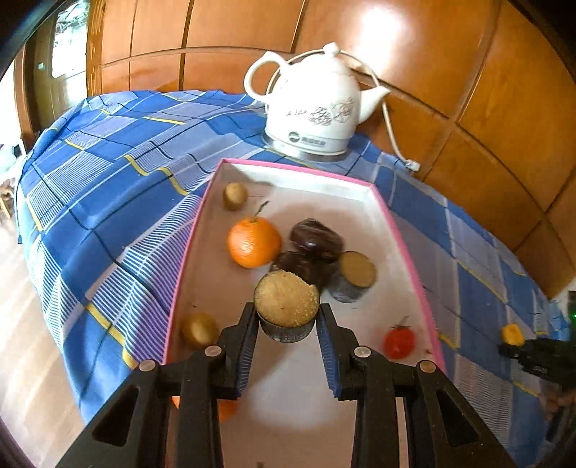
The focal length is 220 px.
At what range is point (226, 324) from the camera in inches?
5.66

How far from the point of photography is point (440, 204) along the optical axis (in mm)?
364

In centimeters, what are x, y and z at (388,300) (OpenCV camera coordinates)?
(9.3, 4.5, 18.5)

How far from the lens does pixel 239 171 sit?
0.773 feet

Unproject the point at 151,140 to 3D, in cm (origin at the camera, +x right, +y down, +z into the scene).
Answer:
(-20.2, -16.5, 25.4)

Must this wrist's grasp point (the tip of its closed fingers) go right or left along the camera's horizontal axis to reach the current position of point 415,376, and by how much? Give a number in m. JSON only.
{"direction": "right", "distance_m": 0.047}

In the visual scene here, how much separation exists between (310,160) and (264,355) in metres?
0.288

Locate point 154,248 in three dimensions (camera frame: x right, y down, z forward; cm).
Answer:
(-10.4, -0.2, 15.2)

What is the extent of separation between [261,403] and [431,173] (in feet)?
1.766

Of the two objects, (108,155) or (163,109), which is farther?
(163,109)

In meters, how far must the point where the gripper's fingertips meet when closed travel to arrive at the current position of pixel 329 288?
0.056

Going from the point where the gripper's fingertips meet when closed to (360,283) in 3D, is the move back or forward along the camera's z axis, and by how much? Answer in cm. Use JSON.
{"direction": "forward", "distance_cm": 2.6}

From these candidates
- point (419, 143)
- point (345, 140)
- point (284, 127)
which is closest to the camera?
point (284, 127)

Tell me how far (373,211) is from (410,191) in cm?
17.2

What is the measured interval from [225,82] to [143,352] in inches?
25.88

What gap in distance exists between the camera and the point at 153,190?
0.197 m

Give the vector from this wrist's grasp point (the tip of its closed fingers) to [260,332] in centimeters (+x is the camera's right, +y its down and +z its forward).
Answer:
(-1.8, 2.1, 1.4)

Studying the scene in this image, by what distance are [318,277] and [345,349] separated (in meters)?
0.083

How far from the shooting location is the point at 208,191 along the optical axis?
0.185 m

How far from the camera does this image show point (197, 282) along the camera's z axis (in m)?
0.157

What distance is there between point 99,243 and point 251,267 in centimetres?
13.9

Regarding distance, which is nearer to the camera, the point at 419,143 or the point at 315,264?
the point at 315,264

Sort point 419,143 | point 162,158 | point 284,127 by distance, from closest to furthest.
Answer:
point 162,158 → point 284,127 → point 419,143

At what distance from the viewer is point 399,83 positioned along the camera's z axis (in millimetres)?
314

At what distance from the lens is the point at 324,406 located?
0.119m

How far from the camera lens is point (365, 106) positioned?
0.280m
